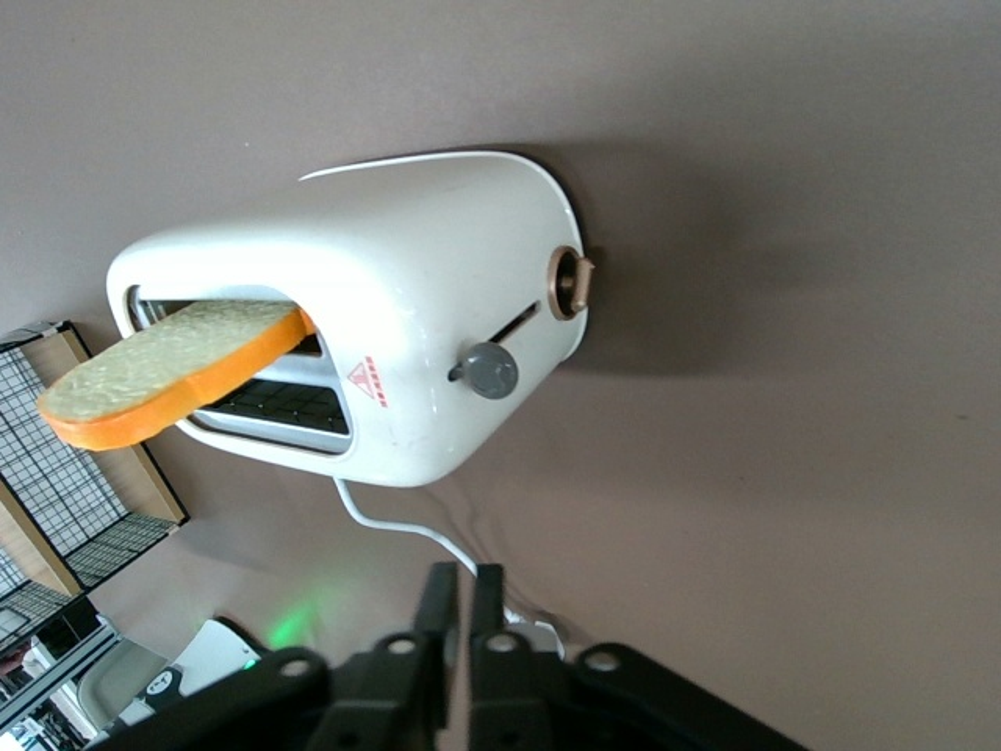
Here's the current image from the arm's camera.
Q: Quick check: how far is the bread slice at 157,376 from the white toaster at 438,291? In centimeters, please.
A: 12.4 centimetres
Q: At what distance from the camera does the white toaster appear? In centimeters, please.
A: 24.2 centimetres
